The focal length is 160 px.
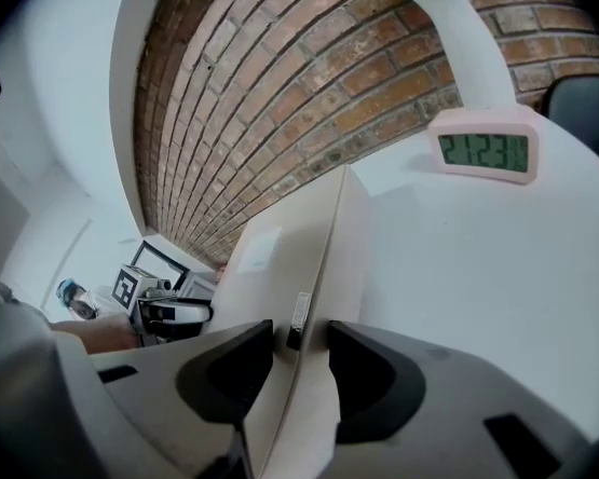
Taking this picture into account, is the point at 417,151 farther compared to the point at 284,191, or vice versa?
the point at 284,191

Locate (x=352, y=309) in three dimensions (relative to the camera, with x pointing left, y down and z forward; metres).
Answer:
(-0.044, 0.058, 0.127)

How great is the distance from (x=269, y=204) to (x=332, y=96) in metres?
0.442

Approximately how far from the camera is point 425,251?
15.5 centimetres

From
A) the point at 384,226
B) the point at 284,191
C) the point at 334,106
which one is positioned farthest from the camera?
the point at 284,191

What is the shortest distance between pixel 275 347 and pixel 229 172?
617mm

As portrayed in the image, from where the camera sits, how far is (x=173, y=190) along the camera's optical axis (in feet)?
2.575

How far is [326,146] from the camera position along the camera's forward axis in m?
0.389

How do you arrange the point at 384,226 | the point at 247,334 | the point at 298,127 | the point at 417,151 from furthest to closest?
the point at 298,127, the point at 417,151, the point at 384,226, the point at 247,334

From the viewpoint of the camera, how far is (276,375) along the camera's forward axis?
0.334 feet

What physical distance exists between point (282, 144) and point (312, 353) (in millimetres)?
476

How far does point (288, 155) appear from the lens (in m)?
0.445

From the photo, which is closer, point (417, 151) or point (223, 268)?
point (417, 151)

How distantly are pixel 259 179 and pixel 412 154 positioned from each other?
0.466 meters

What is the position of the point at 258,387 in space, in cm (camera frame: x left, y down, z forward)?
(2.6, 9.4, 8.0)

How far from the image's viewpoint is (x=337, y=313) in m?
0.118

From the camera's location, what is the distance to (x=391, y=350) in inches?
2.41

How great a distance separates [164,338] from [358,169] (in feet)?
1.693

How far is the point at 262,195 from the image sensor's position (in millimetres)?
614

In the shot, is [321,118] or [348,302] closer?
[348,302]

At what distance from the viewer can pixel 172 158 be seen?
1.897ft

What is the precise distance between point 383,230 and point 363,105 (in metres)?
0.285

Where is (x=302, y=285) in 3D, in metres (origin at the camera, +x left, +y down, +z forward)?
(-0.002, 0.035, 0.122)
